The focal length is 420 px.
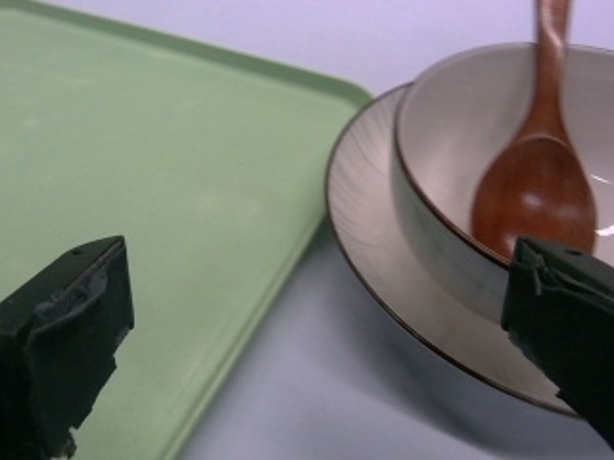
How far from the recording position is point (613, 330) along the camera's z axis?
0.07 meters

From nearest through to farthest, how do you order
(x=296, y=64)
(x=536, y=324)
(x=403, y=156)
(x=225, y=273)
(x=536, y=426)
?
(x=536, y=324) → (x=403, y=156) → (x=536, y=426) → (x=225, y=273) → (x=296, y=64)

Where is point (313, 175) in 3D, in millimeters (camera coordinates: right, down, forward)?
(3, -29, 225)

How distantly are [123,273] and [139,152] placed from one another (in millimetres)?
174

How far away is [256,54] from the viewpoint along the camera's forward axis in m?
0.30

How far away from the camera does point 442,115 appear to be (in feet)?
0.56

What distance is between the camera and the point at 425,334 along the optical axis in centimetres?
14.0

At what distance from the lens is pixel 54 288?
66 millimetres

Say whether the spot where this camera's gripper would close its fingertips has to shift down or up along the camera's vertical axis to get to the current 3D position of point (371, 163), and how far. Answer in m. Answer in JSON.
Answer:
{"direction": "up", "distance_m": 0.040}

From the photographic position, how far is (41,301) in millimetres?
63

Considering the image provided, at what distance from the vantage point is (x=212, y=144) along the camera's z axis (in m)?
0.24

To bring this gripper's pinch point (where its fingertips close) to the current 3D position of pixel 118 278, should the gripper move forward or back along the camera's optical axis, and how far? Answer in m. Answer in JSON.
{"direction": "back", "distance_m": 0.031}

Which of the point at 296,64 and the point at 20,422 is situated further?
the point at 296,64

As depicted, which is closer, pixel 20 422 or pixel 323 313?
pixel 20 422

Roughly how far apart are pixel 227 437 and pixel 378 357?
0.07 metres

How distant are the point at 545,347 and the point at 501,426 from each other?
0.290 ft

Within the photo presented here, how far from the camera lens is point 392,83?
280 mm

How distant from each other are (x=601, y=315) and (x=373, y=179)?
0.481 ft

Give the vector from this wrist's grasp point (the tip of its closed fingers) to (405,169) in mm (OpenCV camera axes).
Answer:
(28, -25, 16)

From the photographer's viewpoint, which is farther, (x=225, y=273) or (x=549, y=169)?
(x=225, y=273)

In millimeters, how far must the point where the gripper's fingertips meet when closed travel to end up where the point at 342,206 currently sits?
74

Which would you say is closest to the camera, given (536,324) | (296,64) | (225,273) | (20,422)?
(20,422)

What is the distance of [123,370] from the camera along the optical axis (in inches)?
6.31

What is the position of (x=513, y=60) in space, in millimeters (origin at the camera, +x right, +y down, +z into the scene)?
(81, -67, 169)

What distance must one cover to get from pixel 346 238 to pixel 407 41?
211mm

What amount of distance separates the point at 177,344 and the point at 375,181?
12.1 cm

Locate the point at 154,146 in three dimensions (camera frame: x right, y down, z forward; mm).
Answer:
(-90, -49, 240)
